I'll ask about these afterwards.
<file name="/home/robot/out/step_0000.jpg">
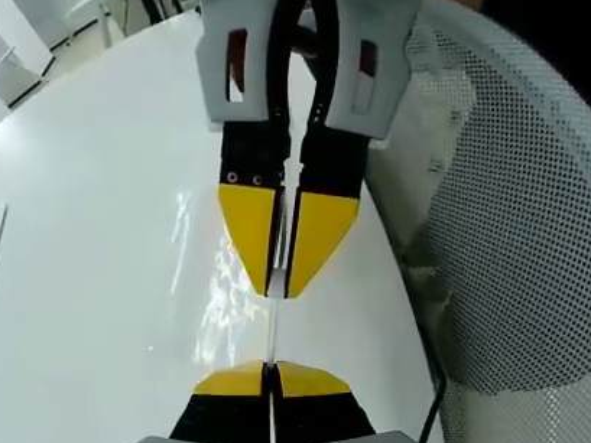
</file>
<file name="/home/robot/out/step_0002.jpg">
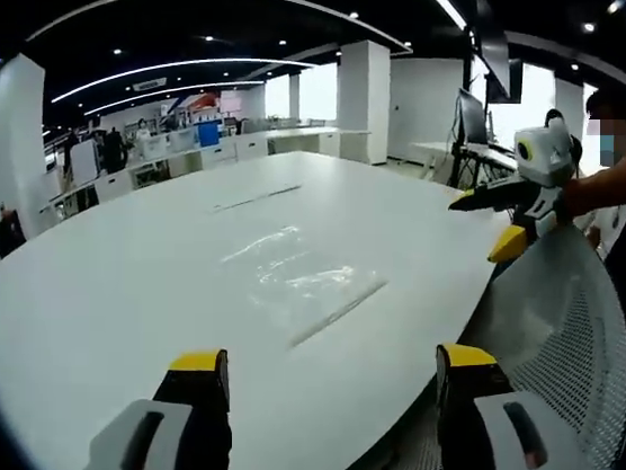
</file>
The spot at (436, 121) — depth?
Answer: approx. 372.8 centimeters
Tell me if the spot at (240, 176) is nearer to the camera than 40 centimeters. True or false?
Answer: false
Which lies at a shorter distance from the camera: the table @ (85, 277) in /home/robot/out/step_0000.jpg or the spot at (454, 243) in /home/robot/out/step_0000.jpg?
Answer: the spot at (454, 243) in /home/robot/out/step_0000.jpg
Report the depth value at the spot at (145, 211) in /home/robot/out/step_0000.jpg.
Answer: approx. 31.3 centimeters
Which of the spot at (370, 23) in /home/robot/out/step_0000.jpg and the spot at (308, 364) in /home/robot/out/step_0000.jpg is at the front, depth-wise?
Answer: the spot at (370, 23) in /home/robot/out/step_0000.jpg
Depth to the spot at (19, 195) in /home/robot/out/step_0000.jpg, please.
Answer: approx. 38.5 centimeters
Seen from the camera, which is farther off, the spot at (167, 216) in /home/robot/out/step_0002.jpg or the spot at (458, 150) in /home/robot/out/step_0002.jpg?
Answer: the spot at (458, 150) in /home/robot/out/step_0002.jpg
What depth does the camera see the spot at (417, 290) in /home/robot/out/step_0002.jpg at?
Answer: approx. 31.5 centimeters
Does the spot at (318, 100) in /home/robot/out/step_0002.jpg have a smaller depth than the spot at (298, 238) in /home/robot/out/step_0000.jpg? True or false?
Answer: false
